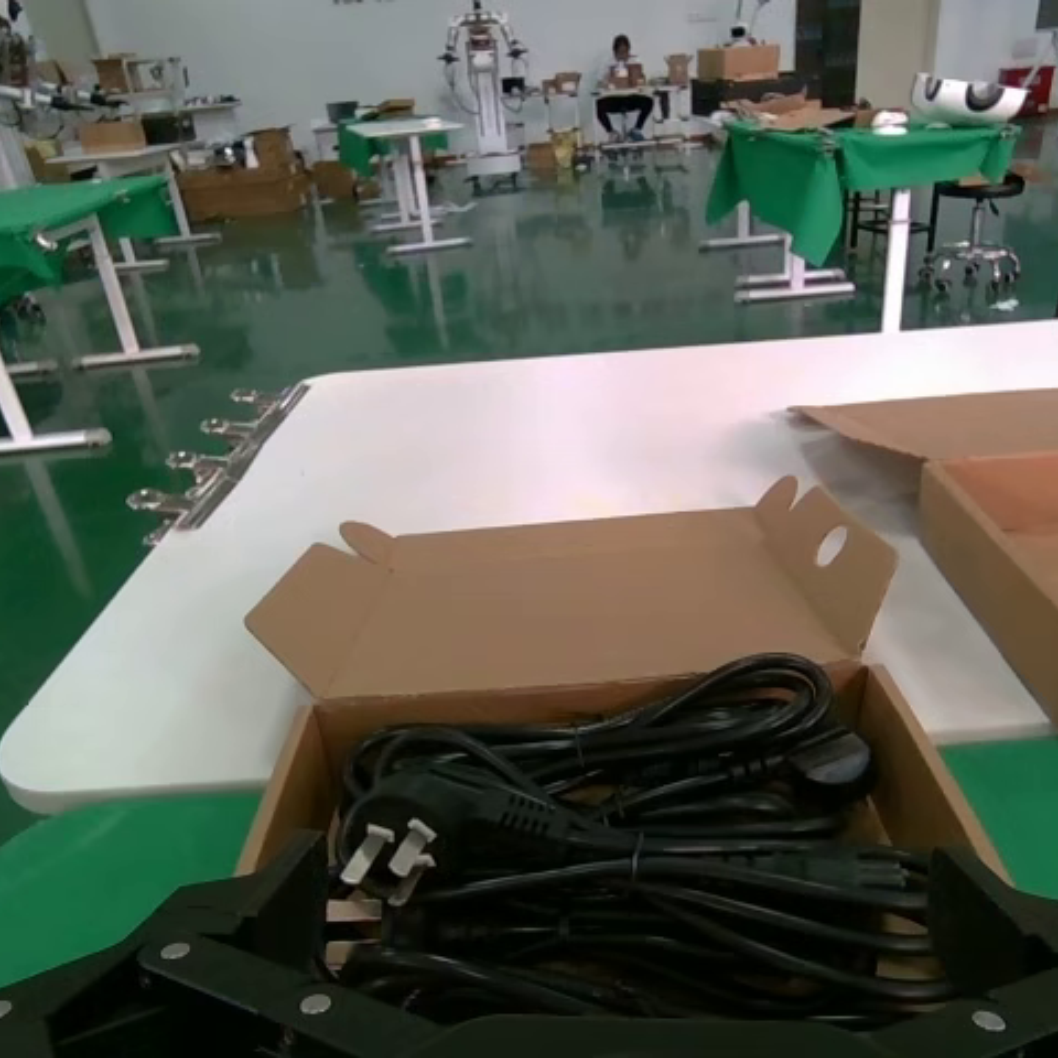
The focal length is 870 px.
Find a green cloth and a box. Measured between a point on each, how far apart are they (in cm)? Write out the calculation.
Green cloth: at (792, 177), depth: about 272.8 cm
Box: at (757, 60), depth: about 393.5 cm
Offset in the image plane: about 103.3 cm
Depth offset = 393.5 - 272.8 = 120.7 cm
Distance = sqrt(offset in the image plane^2 + depth offset^2) = sqrt(103.3^2 + 120.7^2) = 158.9 cm
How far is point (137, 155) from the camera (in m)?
5.660
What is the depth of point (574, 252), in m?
4.940
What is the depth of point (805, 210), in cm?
261.4
